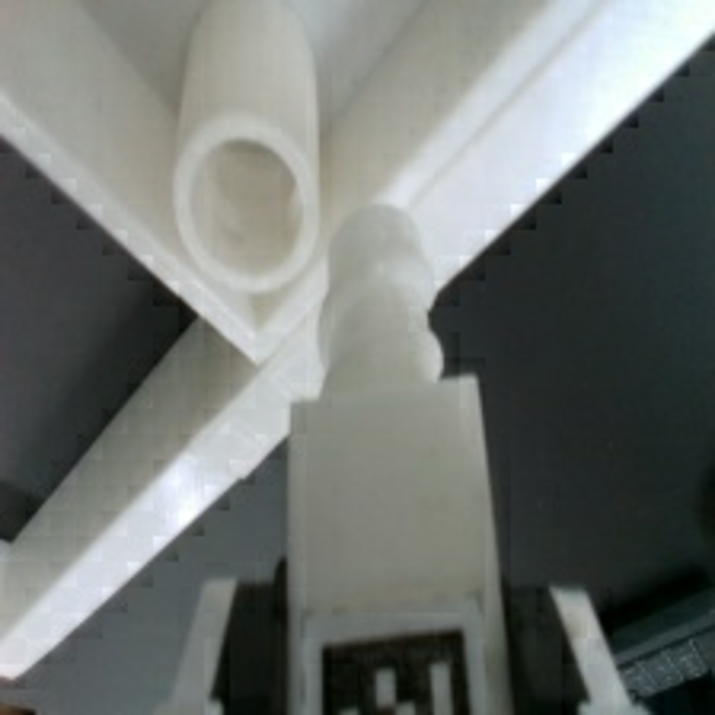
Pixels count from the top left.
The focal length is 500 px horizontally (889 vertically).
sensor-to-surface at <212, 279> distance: 13.1 cm
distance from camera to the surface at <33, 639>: 23.8 cm
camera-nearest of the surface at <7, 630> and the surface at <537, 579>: the surface at <7, 630>
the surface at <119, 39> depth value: 12.4 cm
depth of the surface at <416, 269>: 9.0 cm
